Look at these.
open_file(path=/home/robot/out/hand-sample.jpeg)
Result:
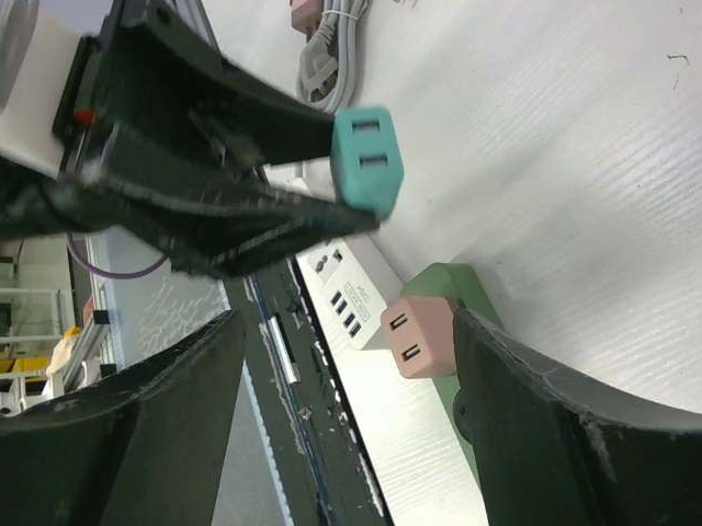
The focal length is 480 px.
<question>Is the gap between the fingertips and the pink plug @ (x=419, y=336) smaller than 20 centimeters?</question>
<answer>Yes</answer>
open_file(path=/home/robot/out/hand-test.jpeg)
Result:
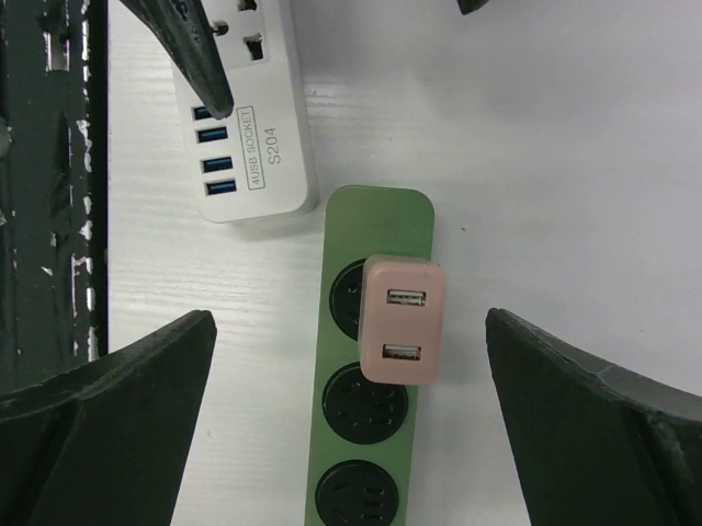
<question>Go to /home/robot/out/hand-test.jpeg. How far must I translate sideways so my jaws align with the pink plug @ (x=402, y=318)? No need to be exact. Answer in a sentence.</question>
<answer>I'd say 2 centimeters right.</answer>
